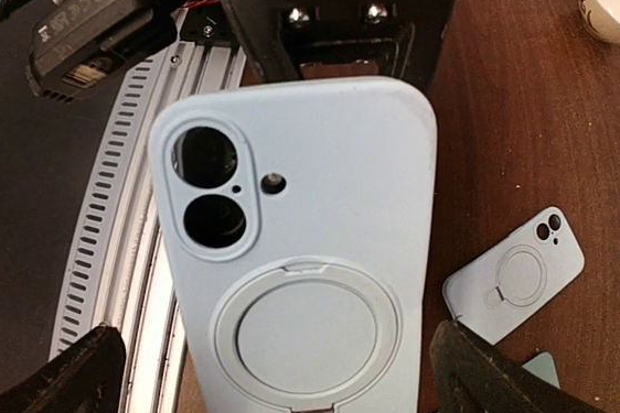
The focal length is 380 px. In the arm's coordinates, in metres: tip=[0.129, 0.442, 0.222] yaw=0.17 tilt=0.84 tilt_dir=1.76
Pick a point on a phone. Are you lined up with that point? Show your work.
Phone: at (295, 185)
Spot straight below the gripper: (279, 349)
Gap right in the image: about 0.005 m
Gap up in the image: about 0.042 m
Image right, in the arm's axes = (cos(yaw), sin(yaw)) = (cos(0.17), sin(0.17)) = (0.986, 0.169)
Image up, in the arm's axes = (-sin(yaw), cos(yaw)) = (-0.169, 0.986)
Move = gap right * image right + gap up * image up = 0.005 * (0.986, 0.169) + 0.042 * (-0.169, 0.986) = (-0.002, 0.042) m
Goal = tip + move = (0.129, 0.442) + (-0.002, 0.042) = (0.127, 0.484) m
Distance to move = sqrt((-0.002)^2 + 0.042^2) = 0.042 m
Lined up (within 0.02 m)? 0.042 >= 0.02, so no
